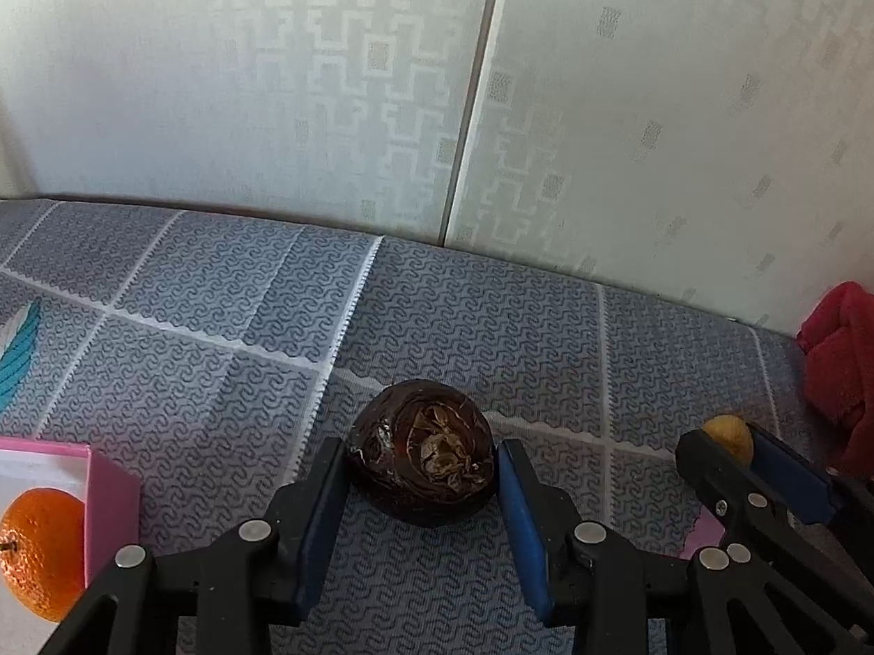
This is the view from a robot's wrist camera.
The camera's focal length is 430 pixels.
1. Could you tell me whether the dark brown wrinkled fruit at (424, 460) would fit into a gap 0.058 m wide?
yes
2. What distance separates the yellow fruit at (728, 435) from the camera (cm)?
12.5 cm
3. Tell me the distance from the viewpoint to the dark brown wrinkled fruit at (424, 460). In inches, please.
4.2 in
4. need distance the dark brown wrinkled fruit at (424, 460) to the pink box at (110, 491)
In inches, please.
3.4 in
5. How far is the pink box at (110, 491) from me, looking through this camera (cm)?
8.8 cm
